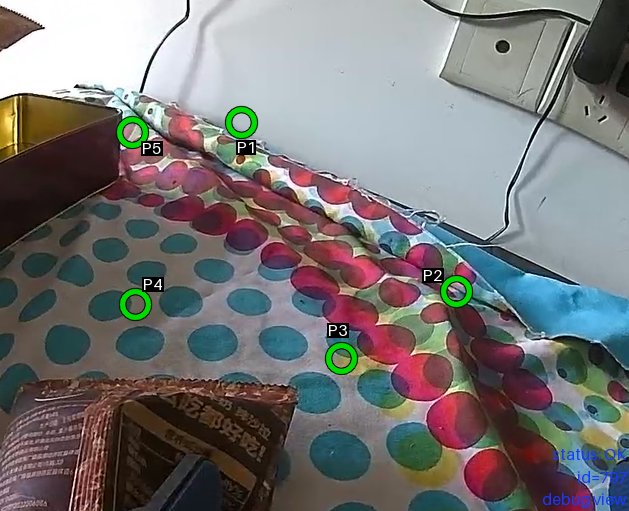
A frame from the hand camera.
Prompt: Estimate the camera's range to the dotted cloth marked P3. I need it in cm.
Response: 22.2 centimeters

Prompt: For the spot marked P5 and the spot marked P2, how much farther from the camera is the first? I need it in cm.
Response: 11.4 centimeters

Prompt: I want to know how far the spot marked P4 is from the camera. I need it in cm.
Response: 22.9 centimeters

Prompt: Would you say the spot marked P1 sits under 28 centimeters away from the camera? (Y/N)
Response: N

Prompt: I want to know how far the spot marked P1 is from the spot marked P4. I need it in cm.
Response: 28.7 centimeters

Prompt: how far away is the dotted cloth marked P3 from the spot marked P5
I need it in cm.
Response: 30.9 centimeters

